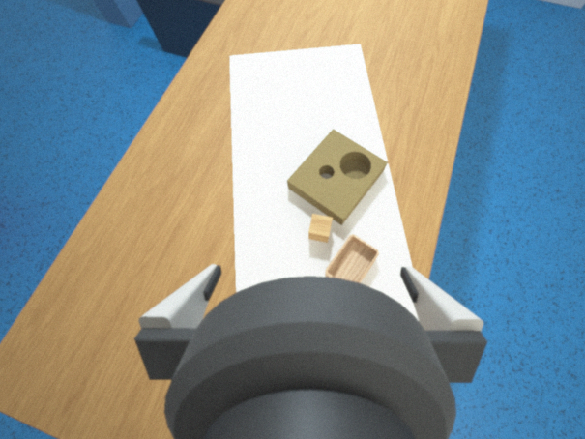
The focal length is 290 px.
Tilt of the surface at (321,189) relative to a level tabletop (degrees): 0
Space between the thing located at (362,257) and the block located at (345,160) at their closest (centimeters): 2
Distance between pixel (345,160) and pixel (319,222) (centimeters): 13
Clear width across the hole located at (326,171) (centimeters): 2
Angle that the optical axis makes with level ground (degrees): 68
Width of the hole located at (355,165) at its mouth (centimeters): 5
